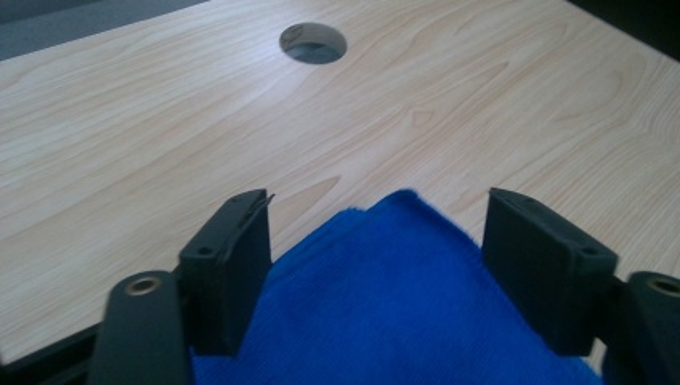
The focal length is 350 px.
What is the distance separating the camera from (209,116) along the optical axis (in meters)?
0.20

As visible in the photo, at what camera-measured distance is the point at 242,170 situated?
18.7 cm

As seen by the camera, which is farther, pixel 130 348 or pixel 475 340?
pixel 475 340

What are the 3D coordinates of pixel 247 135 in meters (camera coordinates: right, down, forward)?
(-0.054, -0.033, 0.201)

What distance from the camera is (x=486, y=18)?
29.9cm

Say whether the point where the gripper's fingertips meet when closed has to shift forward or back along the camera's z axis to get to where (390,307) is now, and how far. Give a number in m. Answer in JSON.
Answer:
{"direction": "forward", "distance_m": 0.041}

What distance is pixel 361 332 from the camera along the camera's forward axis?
147mm

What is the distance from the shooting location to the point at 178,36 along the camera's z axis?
24.2 centimetres

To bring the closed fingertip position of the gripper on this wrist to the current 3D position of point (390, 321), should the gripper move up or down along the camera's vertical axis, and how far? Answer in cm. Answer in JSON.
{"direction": "down", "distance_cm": 4.8}

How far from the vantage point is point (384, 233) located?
0.566ft

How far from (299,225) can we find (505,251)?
10.6cm

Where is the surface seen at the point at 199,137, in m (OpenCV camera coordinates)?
(-0.080, -0.031, 0.196)

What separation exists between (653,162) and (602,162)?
0.04m

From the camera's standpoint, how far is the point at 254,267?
0.09 metres

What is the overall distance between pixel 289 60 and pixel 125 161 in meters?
0.12

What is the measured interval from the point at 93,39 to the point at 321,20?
159 mm

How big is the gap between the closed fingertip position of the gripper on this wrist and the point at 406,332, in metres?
0.07

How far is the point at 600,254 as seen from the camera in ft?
0.22

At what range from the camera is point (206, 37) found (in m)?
0.24

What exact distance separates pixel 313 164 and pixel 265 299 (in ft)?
0.26

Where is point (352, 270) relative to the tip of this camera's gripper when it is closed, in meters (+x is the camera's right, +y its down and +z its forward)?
(-0.004, 0.028, 0.048)

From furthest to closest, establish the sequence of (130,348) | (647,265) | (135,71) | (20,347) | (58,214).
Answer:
(135,71), (647,265), (58,214), (20,347), (130,348)

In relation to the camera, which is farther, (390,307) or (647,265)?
(647,265)

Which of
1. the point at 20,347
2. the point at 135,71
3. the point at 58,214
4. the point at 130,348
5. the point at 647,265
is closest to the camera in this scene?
the point at 130,348

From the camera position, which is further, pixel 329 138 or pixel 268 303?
pixel 329 138

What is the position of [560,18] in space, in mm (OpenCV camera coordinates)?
(201, -159, 315)
